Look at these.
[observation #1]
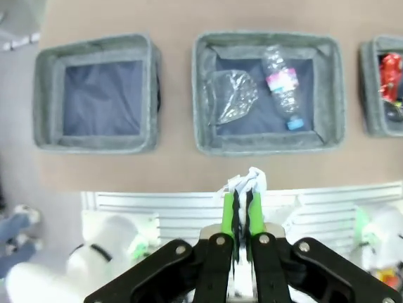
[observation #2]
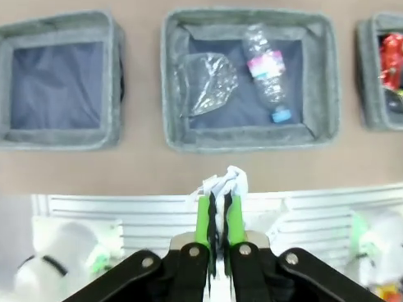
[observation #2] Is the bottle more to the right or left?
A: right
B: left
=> A
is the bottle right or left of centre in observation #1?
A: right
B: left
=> A
